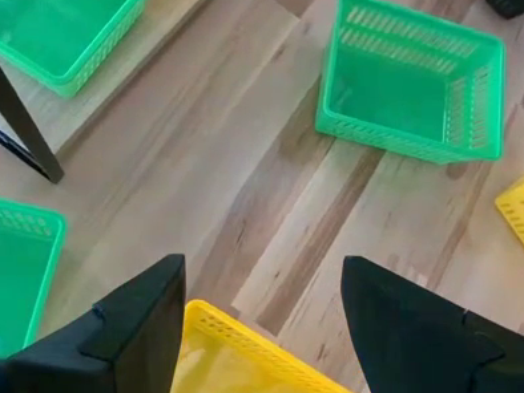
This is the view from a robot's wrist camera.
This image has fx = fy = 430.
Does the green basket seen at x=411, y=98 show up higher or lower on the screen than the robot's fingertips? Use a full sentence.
In the 2D image, the green basket seen at x=411, y=98 appears higher than the robot's fingertips.

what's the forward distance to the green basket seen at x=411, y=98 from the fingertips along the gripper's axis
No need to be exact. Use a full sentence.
The axial distance from the jaws to the green basket seen at x=411, y=98 is 31 centimeters.

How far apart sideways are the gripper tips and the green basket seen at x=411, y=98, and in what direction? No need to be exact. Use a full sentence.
Seen from the wrist camera, the green basket seen at x=411, y=98 is offset from the fingertips by 15 centimeters to the right.

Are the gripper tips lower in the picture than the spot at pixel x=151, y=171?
Yes.

